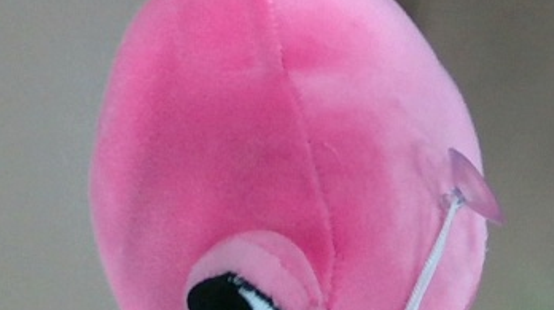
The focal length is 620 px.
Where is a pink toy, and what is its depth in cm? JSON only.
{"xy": [292, 196], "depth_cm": 18.5}
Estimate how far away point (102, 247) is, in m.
0.194
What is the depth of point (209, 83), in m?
0.194
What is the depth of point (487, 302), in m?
0.753
